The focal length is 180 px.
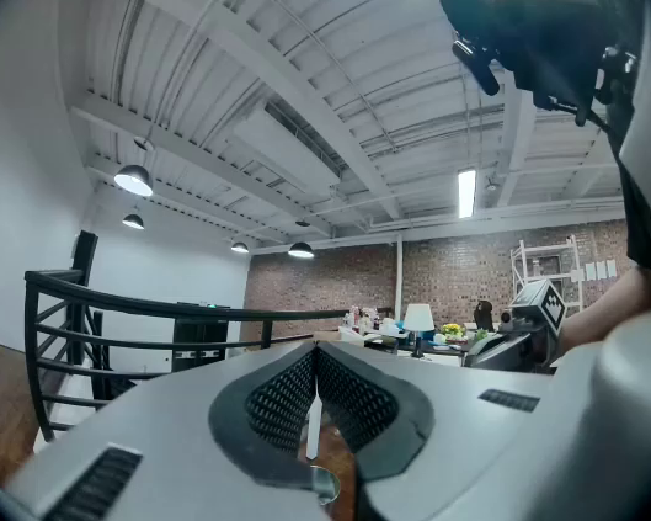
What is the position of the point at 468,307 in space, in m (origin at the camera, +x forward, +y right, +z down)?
(2.945, 2.615, 0.900)

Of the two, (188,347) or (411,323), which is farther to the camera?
(411,323)

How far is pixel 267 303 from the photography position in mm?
5980

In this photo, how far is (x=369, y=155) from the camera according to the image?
2317mm

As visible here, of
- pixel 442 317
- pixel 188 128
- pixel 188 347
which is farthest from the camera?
pixel 442 317

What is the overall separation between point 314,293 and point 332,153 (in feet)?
11.97

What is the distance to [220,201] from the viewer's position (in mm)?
3980

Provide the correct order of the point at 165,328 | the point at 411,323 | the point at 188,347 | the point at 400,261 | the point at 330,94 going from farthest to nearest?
1. the point at 165,328
2. the point at 400,261
3. the point at 330,94
4. the point at 411,323
5. the point at 188,347

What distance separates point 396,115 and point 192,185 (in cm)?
398.3

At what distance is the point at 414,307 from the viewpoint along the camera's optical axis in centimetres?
123.0

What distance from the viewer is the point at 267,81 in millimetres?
1087

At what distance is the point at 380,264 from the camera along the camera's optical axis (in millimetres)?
4214

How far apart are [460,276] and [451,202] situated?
1.47m

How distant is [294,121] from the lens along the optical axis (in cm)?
179.1

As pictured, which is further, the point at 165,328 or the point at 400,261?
the point at 165,328

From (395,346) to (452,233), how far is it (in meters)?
3.32

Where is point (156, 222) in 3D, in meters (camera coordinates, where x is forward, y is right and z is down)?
(4.129, -4.801, -1.000)

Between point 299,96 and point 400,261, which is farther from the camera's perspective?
point 400,261

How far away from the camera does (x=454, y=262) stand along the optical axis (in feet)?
10.73

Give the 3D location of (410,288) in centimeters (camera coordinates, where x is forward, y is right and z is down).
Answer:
(364.2, 173.4, 59.6)

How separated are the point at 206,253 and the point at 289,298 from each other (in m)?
3.12

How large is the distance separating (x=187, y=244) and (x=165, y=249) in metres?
0.69

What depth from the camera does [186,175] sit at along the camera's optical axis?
2894mm
